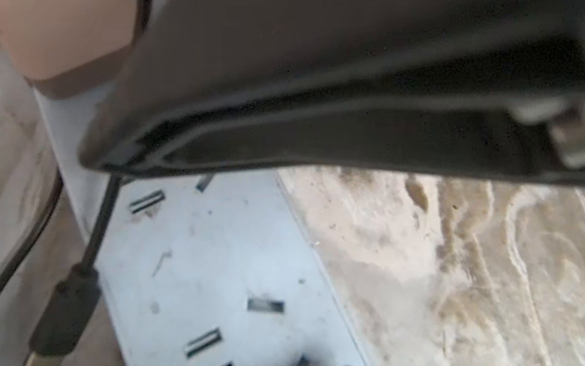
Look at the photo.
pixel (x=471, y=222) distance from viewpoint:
0.15 meters
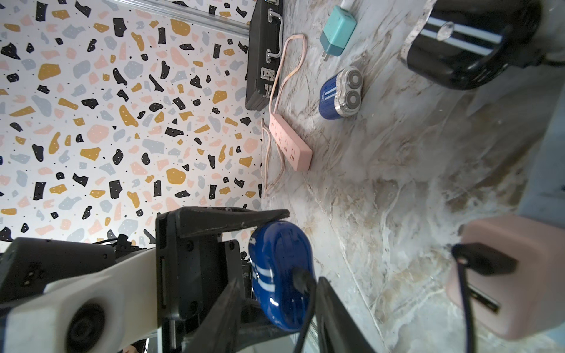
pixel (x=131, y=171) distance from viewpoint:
0.67 meters
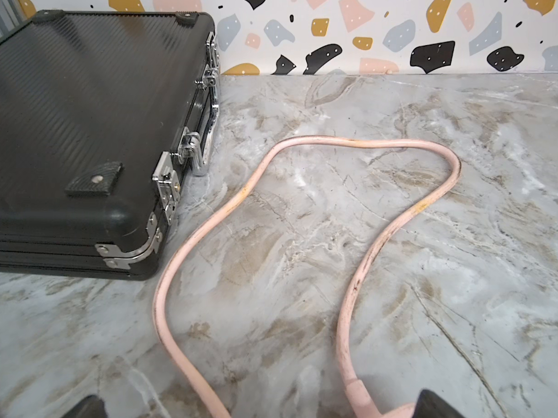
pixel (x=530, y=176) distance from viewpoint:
0.29 meters
